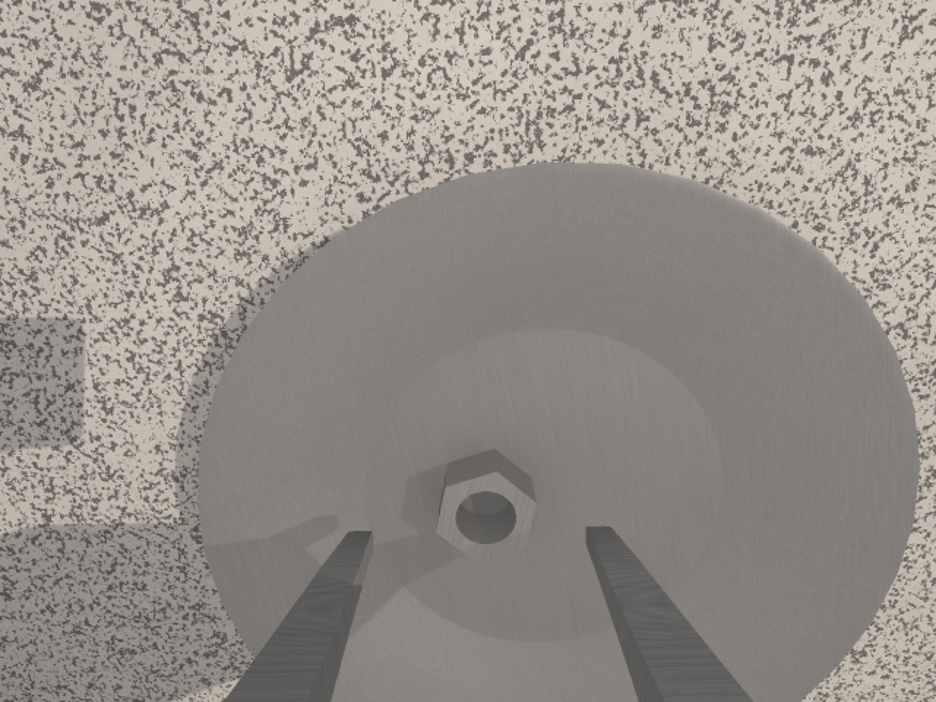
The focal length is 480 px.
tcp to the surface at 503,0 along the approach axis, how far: 19 millimeters
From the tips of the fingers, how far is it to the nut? 14 millimeters
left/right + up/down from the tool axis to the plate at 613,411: Right: 39 millimeters; up: 29 millimeters
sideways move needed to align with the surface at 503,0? Right: 5 millimeters
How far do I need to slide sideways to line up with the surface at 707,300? Right: 57 millimeters
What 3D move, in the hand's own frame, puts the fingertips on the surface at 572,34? Right: 22 millimeters; up: 126 millimeters; forward: 19 millimeters
